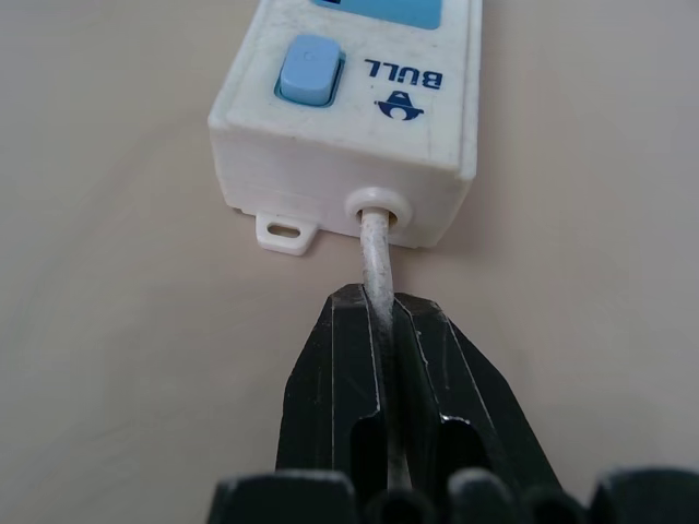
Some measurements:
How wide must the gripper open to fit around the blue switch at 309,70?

It measures about 1.3 centimetres.

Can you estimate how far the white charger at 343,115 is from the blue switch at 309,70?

Just about 1.3 centimetres.

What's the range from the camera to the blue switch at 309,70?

10.2 centimetres.

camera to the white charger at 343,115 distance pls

Estimated at 10.3 centimetres.

